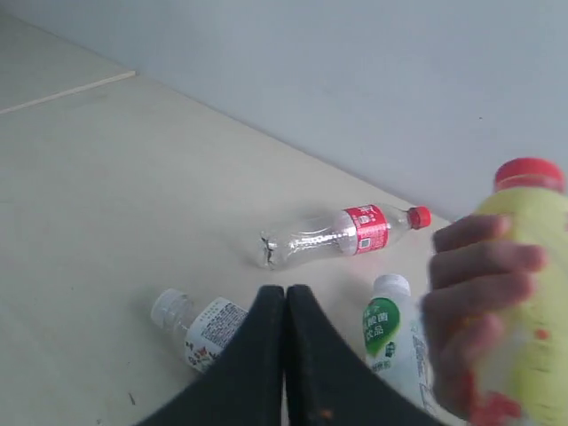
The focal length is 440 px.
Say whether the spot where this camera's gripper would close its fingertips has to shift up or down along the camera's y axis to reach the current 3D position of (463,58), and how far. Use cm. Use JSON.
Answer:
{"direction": "up", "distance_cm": 20.5}

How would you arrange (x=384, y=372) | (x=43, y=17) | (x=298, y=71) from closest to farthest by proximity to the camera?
(x=384, y=372)
(x=298, y=71)
(x=43, y=17)

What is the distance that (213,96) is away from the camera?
89.5 cm

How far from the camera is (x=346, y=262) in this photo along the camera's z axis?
581 mm

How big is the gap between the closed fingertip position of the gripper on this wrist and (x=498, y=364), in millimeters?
116

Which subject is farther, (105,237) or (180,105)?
(180,105)

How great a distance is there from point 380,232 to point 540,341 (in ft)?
1.284

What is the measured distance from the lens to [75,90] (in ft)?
3.028

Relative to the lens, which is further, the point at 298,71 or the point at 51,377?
the point at 298,71

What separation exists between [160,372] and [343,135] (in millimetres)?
459

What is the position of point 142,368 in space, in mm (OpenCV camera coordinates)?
(-141, 174, 443)

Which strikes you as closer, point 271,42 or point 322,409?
point 322,409

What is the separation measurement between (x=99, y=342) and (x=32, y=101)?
0.611 meters

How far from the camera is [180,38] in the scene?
0.874 metres

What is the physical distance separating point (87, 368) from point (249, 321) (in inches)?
16.51

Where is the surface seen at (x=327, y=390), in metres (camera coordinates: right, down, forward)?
(0.007, 0.031, 0.070)

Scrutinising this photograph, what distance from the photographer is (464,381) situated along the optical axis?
19.4 cm

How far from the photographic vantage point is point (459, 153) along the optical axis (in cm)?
61.7

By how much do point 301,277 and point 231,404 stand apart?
19.51 inches

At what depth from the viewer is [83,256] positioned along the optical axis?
55.8 cm

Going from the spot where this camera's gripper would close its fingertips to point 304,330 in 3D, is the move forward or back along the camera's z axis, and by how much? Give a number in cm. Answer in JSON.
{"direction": "back", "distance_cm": 2.9}

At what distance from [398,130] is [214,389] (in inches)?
24.86

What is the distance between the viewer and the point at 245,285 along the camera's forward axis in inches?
21.16

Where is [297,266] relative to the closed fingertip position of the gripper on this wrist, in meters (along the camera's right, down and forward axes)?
(0.018, 0.059, 0.448)

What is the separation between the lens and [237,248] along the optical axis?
588 mm

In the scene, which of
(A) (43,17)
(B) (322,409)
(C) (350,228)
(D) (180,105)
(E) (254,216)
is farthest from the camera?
(A) (43,17)

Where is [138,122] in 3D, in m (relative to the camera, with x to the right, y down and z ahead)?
(-0.276, -0.141, 0.840)
